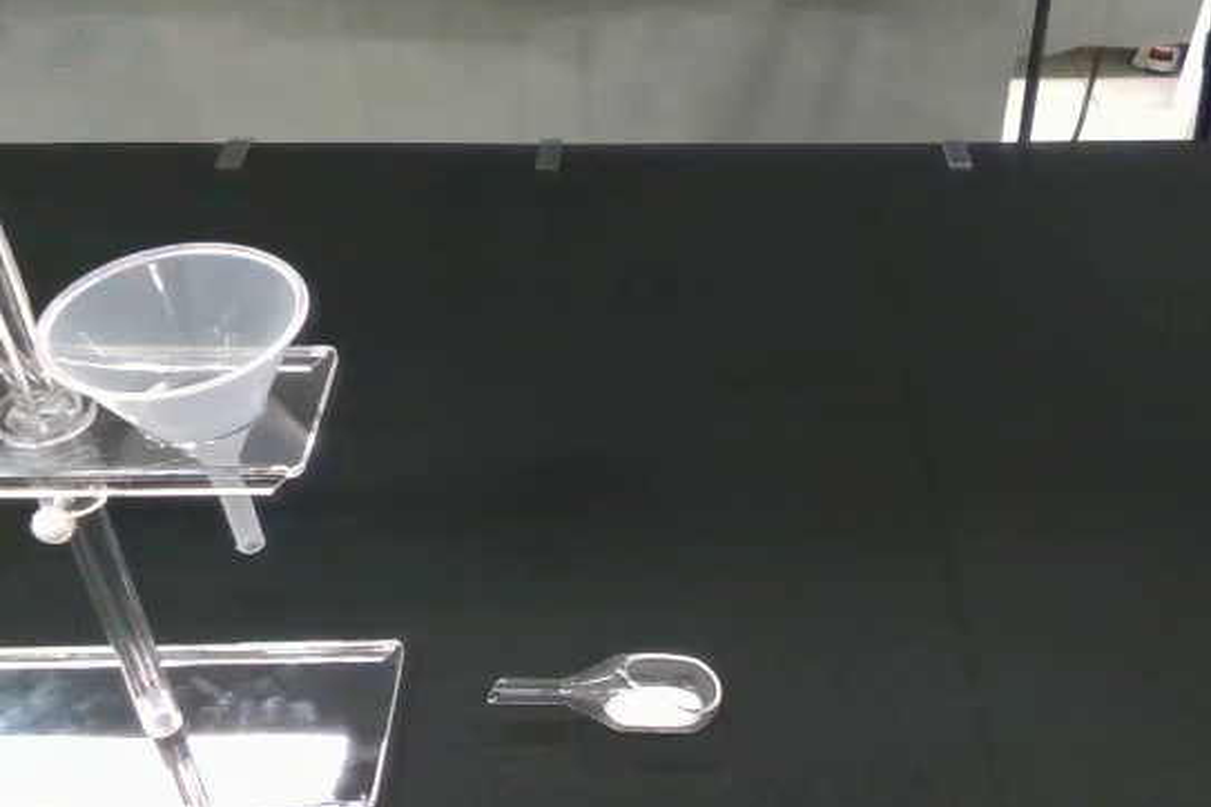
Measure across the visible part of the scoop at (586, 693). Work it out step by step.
True size ≈ 10.8 cm
Edges: (489, 693), (721, 693)
Apparent size = 721 − 489 = 232 px
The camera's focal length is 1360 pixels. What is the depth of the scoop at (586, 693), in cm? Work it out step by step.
Depth = focal length × true size / apparent size = 1360 × 10.8 / 232 = 63.3 cm
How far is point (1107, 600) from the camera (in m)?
0.685
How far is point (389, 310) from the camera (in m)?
0.870
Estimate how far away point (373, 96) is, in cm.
137.9
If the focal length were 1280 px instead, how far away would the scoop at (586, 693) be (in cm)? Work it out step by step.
Depth = focal length × true size / apparent size = 1280 × 10.8 / 232 = 59.6 cm
